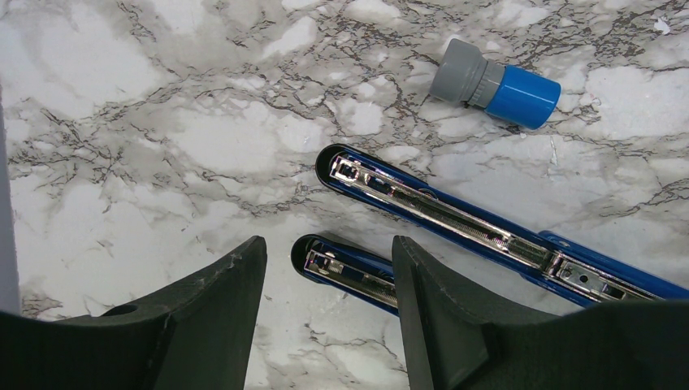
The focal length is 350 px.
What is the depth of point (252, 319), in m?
0.125
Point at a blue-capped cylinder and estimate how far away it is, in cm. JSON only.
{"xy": [517, 95], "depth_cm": 18.5}
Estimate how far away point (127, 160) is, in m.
0.260
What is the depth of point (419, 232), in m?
0.225
